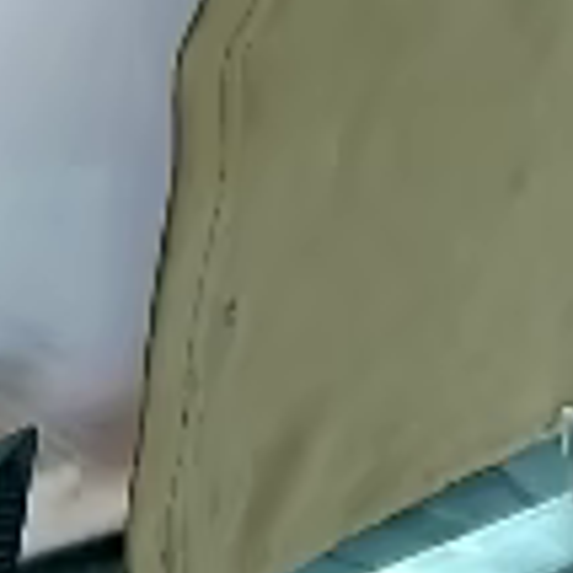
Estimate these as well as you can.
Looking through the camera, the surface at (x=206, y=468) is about 0.320 m away.
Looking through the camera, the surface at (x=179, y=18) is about 0.260 m away.
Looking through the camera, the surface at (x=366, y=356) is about 0.357 m away.
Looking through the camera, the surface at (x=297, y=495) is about 0.356 m away.
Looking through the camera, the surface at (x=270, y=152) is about 0.296 m away.
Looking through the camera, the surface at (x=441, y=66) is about 0.330 m away.
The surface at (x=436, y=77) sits 0.331 m from the camera.
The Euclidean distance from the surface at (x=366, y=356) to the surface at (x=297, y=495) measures 0.043 m.
